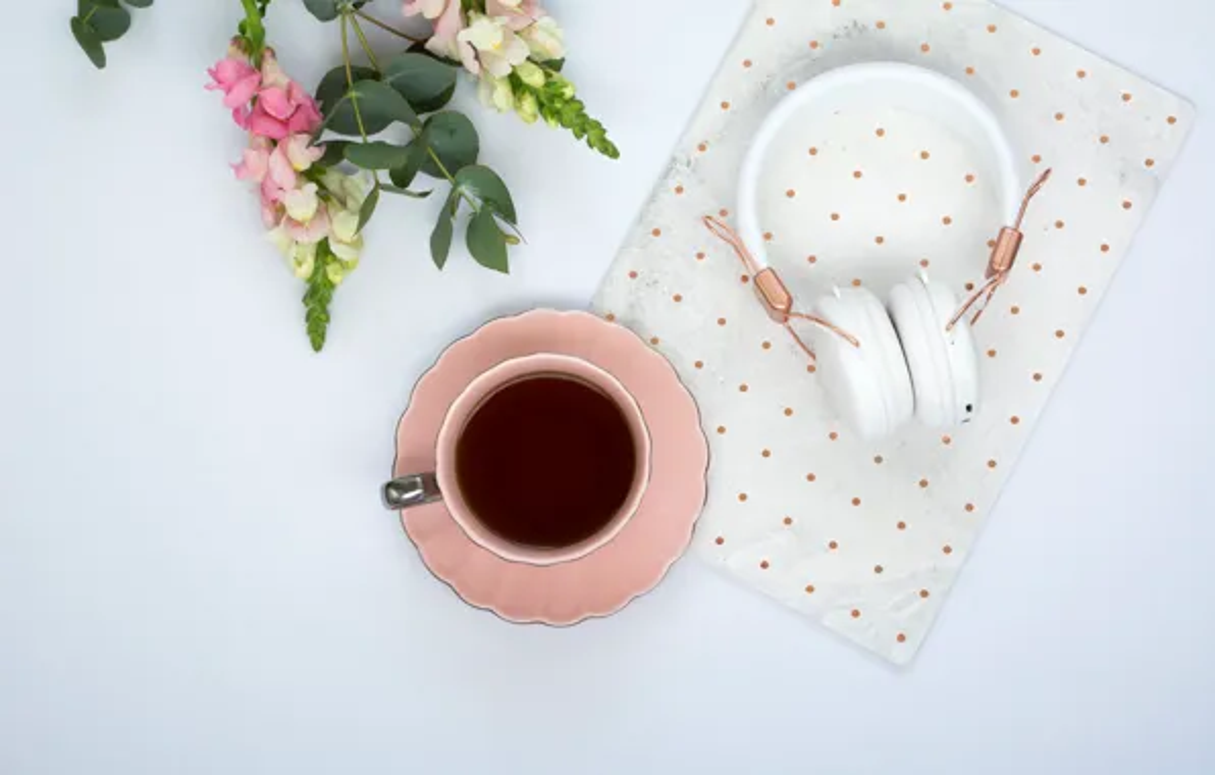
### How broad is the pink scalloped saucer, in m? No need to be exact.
0.15

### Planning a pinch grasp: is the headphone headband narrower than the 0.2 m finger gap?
yes

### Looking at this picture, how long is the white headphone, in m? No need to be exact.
0.17

